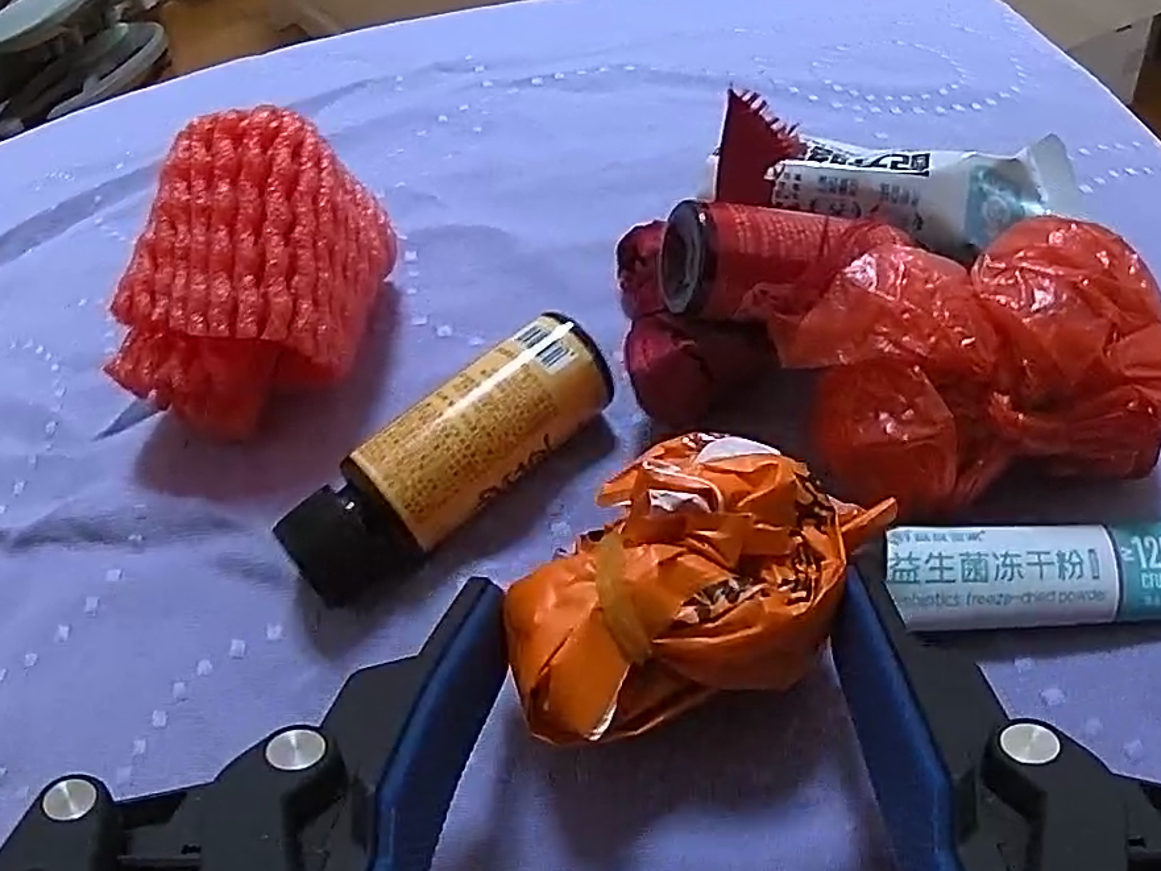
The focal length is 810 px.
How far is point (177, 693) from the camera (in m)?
0.127
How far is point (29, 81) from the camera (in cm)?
175.5
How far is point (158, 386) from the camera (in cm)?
14.9
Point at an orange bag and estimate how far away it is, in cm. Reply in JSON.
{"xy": [718, 579], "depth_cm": 10.6}
